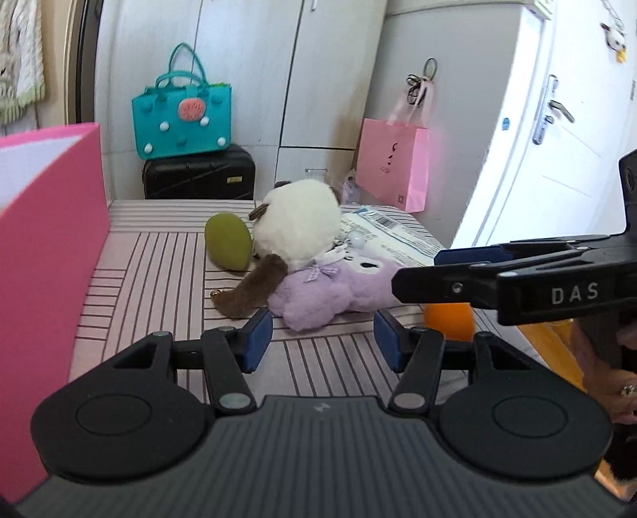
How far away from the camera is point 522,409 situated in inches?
1.85

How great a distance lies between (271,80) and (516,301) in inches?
42.20

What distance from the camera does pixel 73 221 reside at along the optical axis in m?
0.16

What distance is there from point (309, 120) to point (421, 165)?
1.646ft

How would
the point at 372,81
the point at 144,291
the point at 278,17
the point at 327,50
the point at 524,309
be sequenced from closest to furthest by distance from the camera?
the point at 524,309, the point at 144,291, the point at 278,17, the point at 327,50, the point at 372,81

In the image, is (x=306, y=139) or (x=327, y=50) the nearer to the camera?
(x=327, y=50)

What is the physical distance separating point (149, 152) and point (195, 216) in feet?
2.03

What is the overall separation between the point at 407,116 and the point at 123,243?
35.53 inches

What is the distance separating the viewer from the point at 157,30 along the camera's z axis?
659 millimetres

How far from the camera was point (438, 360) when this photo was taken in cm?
8.0

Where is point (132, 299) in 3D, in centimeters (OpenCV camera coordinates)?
(-14.4, 4.1, 19.2)

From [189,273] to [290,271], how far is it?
0.09 meters

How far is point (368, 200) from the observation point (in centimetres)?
116.3

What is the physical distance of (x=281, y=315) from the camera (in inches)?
8.15

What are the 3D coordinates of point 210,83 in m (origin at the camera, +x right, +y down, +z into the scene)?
(-0.377, -0.548, 0.853)

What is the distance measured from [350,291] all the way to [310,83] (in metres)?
1.02

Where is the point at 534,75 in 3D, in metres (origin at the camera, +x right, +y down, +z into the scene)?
(0.564, -0.450, 0.534)

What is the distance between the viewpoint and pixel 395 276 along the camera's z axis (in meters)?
0.16

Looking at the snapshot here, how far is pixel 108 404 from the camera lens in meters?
0.05

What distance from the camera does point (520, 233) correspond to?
85.3 centimetres

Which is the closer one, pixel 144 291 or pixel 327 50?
pixel 144 291

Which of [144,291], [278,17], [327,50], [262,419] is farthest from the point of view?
[327,50]

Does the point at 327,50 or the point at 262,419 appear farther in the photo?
the point at 327,50
